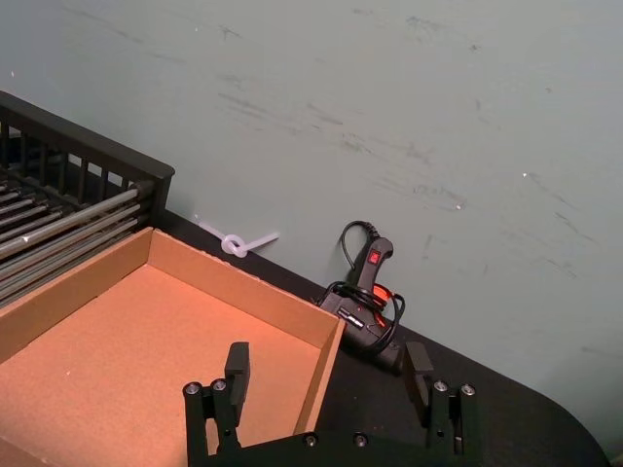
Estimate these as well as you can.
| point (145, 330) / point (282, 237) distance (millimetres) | 183 |
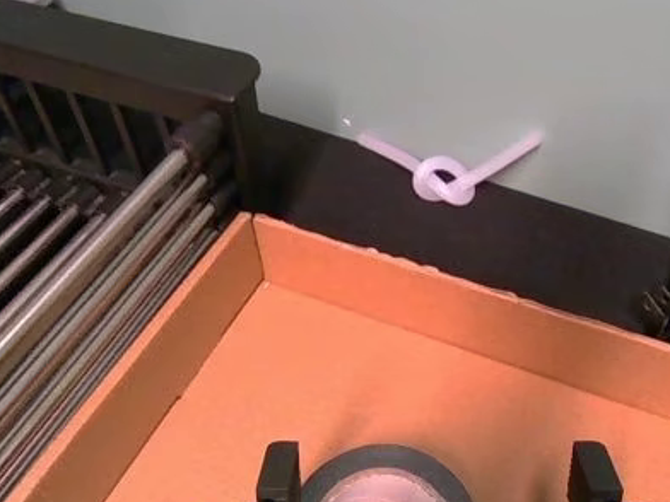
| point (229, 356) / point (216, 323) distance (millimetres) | 14 |
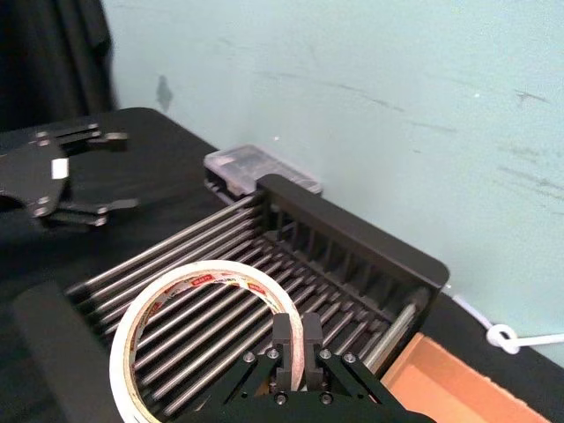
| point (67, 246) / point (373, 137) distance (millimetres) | 379 |
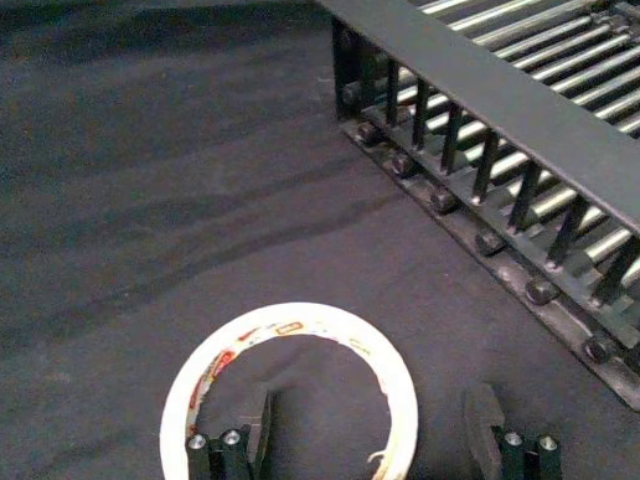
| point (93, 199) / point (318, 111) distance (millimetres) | 142 |
